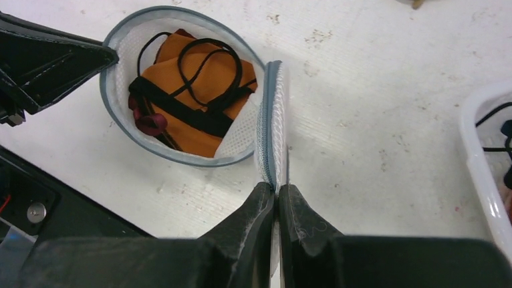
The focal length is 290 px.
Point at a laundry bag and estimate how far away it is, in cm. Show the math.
Location: (134, 40)
Endpoints: (184, 163), (208, 17)
Apparent span = √((208 - 184)² + (163 - 17)²) = 148 px
Physical span ≈ 15.3 cm
Distance = focal length × physical span / apparent span = 290 × 15.3 / 148 = 30.0 cm
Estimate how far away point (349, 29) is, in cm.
39.7
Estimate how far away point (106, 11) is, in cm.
44.8
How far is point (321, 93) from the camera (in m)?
0.393
